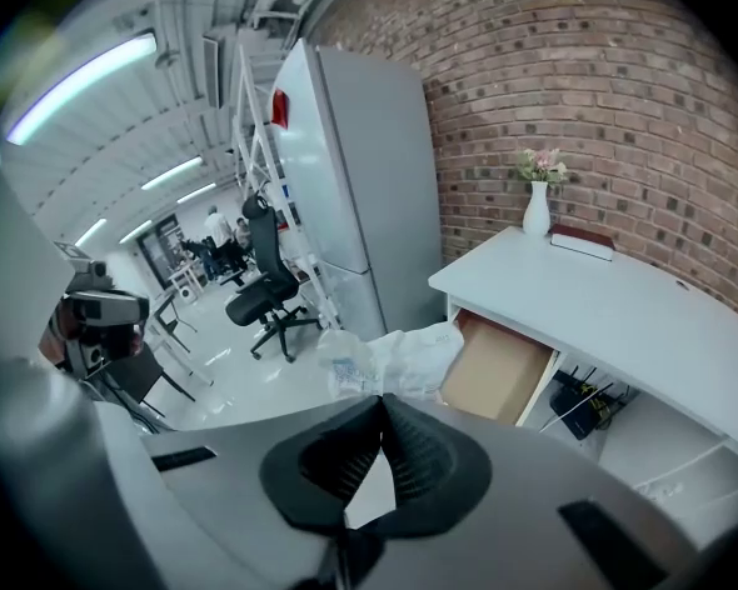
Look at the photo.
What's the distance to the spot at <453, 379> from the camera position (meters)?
0.529
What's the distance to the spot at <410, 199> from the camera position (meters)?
0.790
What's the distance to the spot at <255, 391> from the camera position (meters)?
1.229
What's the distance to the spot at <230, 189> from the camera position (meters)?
4.181
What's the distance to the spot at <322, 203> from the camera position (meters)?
0.716
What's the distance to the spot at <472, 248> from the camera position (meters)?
0.961
